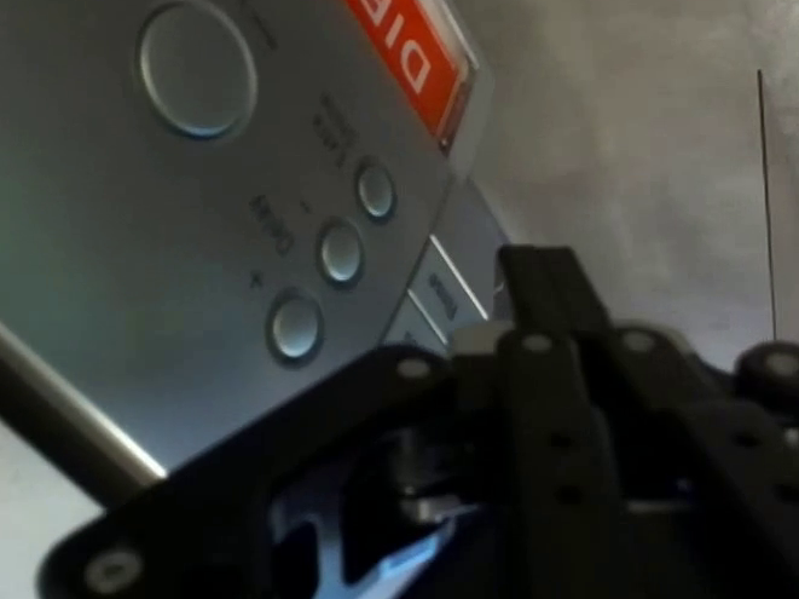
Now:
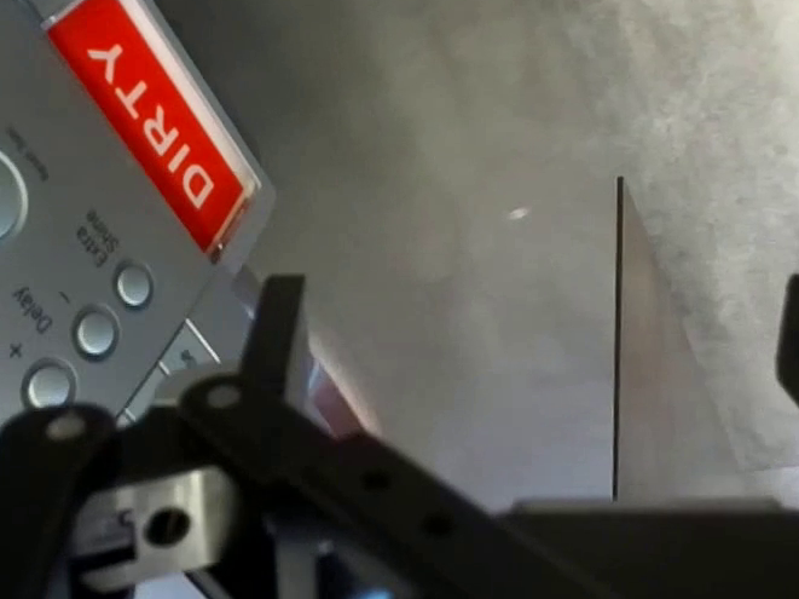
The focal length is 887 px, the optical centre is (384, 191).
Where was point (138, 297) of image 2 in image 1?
[381, 206]
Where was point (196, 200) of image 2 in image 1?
[415, 83]
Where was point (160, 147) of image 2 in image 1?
[375, 15]
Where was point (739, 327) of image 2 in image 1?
out of view
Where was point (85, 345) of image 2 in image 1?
[331, 270]
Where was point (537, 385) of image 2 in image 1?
[644, 294]
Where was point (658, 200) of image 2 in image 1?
[791, 95]
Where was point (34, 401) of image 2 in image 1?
[280, 344]
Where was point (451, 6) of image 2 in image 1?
out of view
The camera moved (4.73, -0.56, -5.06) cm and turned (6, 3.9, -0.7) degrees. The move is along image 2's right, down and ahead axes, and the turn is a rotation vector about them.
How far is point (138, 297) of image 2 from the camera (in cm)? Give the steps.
Same point in image 1: (381, 206)
Lens distortion: small
Without the rotation = (381, 206) rotated by (-6, -3.9, 0.7) degrees = (319, 299)
Parallax in x = 319 - 138 = 181 px
Pixels from centre = 319 - 384 = -65 px
Depth = (focal length × move right - pixels from centre × move ahead) / parallax = (887 × 4.73 - (-65) × (-5.06)) / 181 = (4195.51 - 328.9) / 181 = 3866.61 / 181 = 21.4 cm
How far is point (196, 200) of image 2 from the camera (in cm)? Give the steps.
Same point in image 1: (415, 83)
Lens distortion: small
Without the rotation = (415, 83) rotated by (-6, -3.9, 0.7) degrees = (355, 176)
Parallax in x = 355 - 196 = 159 px
Pixels from centre = 355 - 384 = -29 px
Depth = (focal length × move right - pixels from centre × move ahead) / parallax = (887 × 4.73 - (-29) × (-5.06)) / 159 = (4195.51 - 146.74) / 159 = 4048.77 / 159 = 25.5 cm
